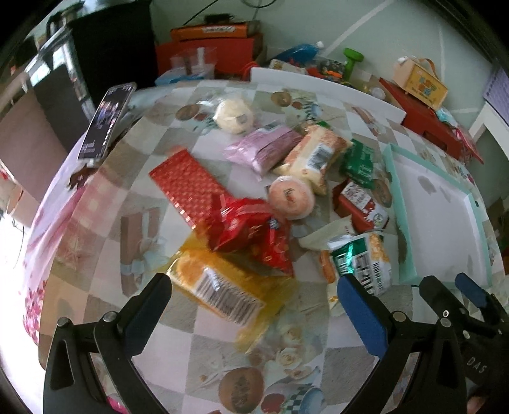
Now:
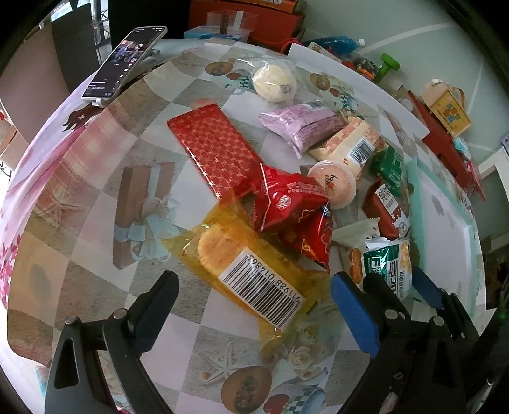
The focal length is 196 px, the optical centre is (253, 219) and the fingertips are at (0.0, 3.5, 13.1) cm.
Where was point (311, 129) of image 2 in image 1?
[267, 151]
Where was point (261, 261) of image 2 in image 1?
[220, 275]
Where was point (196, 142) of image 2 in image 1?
[172, 186]
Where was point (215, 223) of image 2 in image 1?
[186, 250]
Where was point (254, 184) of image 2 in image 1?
[215, 214]
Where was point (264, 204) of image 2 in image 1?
[222, 229]
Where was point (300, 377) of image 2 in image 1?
[291, 377]
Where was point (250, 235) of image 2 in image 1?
[212, 255]
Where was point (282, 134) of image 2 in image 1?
[243, 163]
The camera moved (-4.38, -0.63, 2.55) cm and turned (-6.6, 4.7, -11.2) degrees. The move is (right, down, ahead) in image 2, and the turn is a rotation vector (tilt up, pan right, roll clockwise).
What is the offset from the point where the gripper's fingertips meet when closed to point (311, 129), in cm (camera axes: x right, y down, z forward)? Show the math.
In image 1: (267, 151)
Lens distortion: too large to triangulate
Estimated depth ~ 17.8 cm
Right of the camera ~ 5.9 cm
Down from the camera ~ -9.1 cm
From the fingertips = (right, down, depth) - fingertips = (5.9, -9.1, 17.8) - (0.0, 3.5, 13.1) = (5.9, -12.6, 4.7) cm
Between the fingers? no
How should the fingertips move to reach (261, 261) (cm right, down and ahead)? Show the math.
In image 1: (220, 275)
Lens distortion: small
Without the rotation = (220, 275) rotated by (6.6, -4.7, 11.2) degrees = (196, 243)
Shift in x = 196 - 261 = -65 px
Pixels from centre = 196 - 253 = -57 px
Depth = (focal length * move right - pixels from centre * move ahead) / shift = (196 * (-4.38) - (-57) * 2.55) / (-65) = (-858.48 - (-145.35)) / (-65) = -713.13 / (-65) = 11.0 cm
Right of the camera = (x - centre x) * depth / focal length = (261 - 253) * 11.0 / 196 = 0.4 cm
Down from the camera = (y - centre y) * depth / focal length = (261 - 219) * 11.0 / 196 = 2.4 cm
From the fingertips = (right, down, depth) - fingertips = (0.4, 2.4, 11.0) - (0.0, 3.5, 13.1) = (0.4, -1.1, -2.1) cm
Between the fingers? maybe
